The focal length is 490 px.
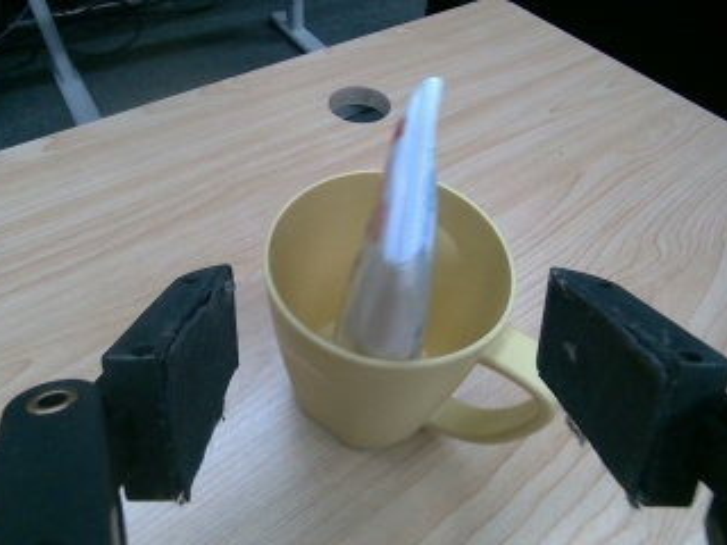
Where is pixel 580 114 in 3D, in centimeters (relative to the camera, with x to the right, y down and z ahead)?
(17.7, -12.9, 41.0)

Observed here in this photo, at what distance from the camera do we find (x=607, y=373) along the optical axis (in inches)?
3.22

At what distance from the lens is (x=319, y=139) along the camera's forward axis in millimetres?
363

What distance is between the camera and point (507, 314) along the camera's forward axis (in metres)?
0.160

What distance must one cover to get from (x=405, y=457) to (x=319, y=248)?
105 mm

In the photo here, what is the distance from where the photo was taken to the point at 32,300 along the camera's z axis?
258 mm

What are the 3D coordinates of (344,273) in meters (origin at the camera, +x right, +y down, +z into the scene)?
(-0.009, 0.001, 0.222)

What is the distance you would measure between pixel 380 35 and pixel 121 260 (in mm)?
322

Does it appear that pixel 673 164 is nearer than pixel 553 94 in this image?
Yes

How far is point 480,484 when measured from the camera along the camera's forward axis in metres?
0.225

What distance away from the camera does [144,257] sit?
283mm

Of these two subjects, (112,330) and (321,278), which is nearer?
(321,278)

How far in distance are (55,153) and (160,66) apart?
1.387 meters

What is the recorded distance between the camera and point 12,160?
1.052 feet

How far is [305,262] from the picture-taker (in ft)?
0.668

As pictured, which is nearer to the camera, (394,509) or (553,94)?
(394,509)

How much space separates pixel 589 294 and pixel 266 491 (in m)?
0.176

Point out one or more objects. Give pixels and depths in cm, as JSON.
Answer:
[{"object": "cup", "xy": [382, 375], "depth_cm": 15.0}, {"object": "silver packet", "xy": [400, 232], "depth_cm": 11.0}]
